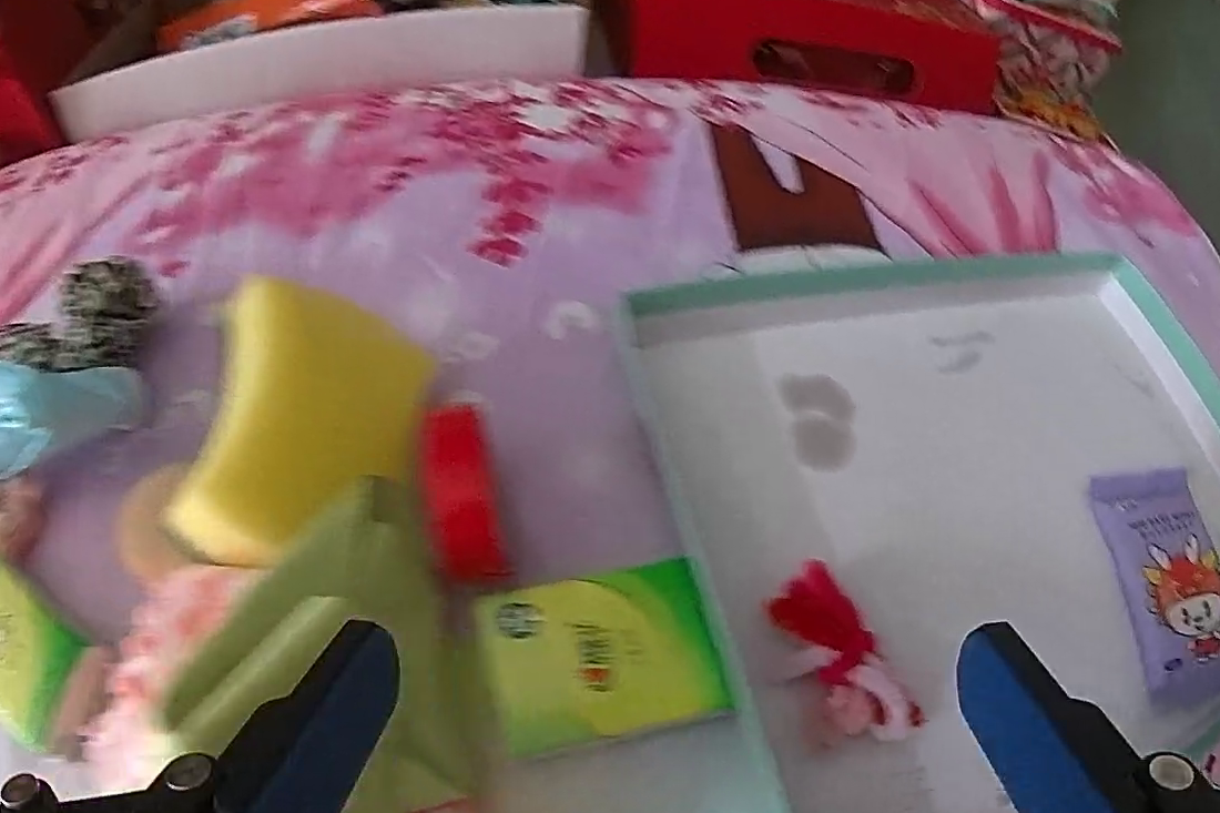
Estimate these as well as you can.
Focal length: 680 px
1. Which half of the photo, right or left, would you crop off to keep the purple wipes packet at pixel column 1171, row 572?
Left.
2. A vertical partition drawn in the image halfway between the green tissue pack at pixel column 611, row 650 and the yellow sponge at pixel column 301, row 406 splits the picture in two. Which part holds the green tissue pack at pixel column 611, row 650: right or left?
Right.
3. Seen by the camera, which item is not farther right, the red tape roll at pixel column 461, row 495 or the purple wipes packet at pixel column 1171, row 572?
The red tape roll.
